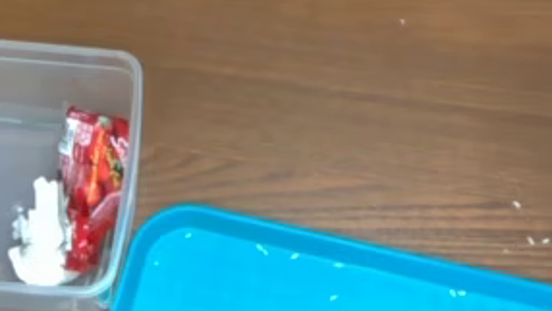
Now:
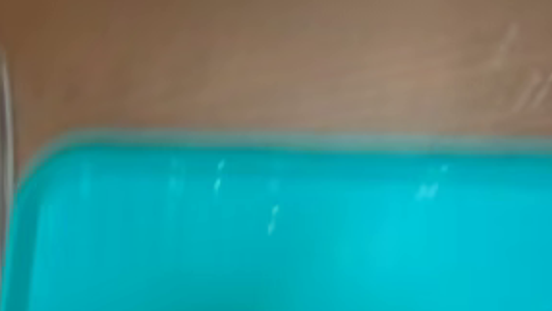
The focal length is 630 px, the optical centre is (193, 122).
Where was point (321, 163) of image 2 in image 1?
[378, 256]
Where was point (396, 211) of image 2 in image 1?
[432, 305]
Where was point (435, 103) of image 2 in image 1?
[467, 230]
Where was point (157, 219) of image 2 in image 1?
[243, 274]
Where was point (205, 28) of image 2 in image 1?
[298, 138]
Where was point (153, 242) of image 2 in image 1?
[237, 292]
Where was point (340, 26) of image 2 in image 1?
[401, 158]
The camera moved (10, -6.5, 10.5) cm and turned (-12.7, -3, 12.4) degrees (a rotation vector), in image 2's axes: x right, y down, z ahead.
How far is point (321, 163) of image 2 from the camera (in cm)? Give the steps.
Match in image 1: (378, 256)
Lens distortion: small
Without the rotation = (378, 256) rotated by (12.7, 3, -12.4) degrees = (421, 70)
Disparity in x = 421 - 321 = 100 px
Pixels from centre = 421 - 193 = 228 px
Depth = (focal length * move right - pixels from centre * move ahead) / disparity = (630 * 10 - 228 * 10.5) / 100 = (6300 - 2394) / 100 = 3906 / 100 = 39.1 cm
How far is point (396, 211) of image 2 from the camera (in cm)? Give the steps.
Match in image 1: (432, 305)
Lens distortion: small
Without the rotation = (432, 305) rotated by (12.7, 3, -12.4) degrees = (481, 106)
Disparity in y = 106 - 211 = -105 px
Pixels from centre = 106 - 122 = -16 px
Depth = (focal length * move down - pixels from centre * move ahead) / disparity = (630 * (-6.5) - (-16) * 10.5) / (-105) = (-4095 - (-168)) / (-105) = -3927 / (-105) = 37.4 cm
